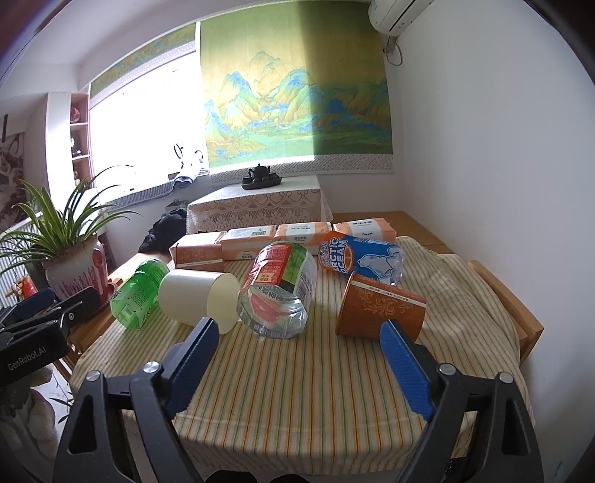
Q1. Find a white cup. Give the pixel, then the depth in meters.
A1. (x=198, y=297), 0.24 m

